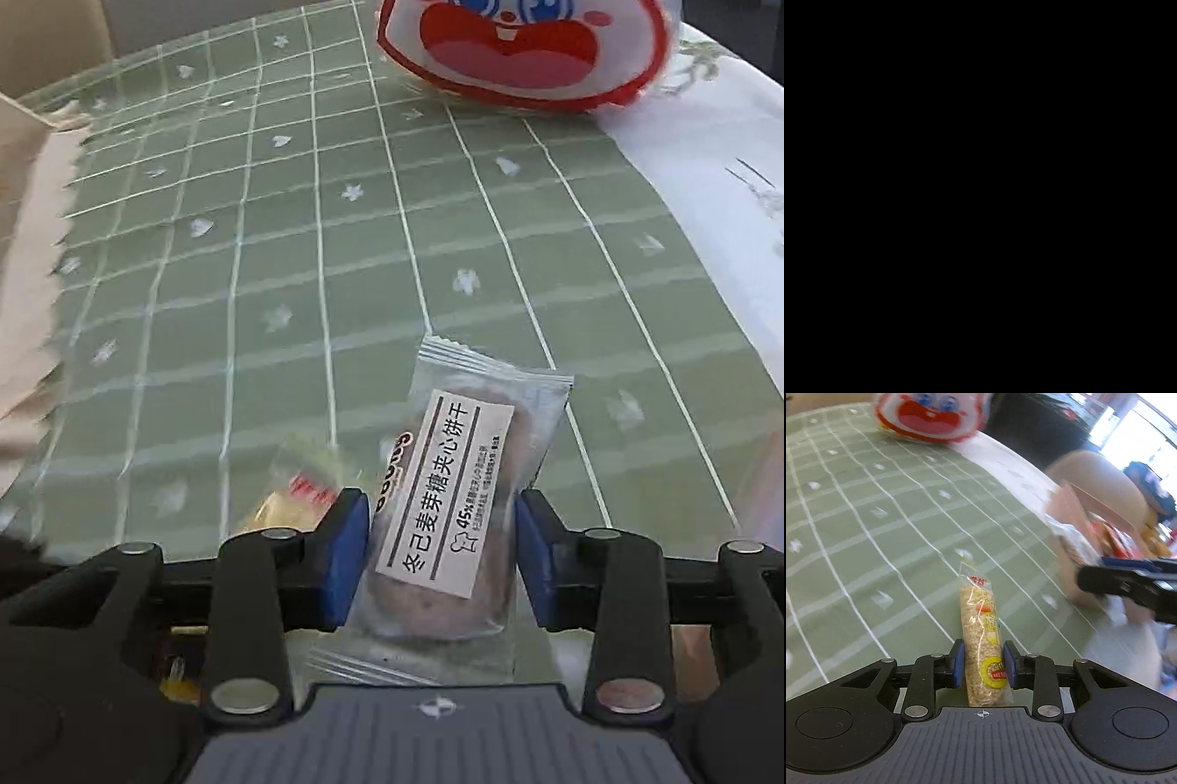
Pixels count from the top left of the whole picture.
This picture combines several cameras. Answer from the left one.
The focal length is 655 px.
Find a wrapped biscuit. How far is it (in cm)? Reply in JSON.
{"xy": [443, 510], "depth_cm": 12.6}
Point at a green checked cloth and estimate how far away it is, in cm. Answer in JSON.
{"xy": [272, 247], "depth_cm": 37.0}
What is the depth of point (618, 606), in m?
0.07
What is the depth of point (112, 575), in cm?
7.9
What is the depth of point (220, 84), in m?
0.55
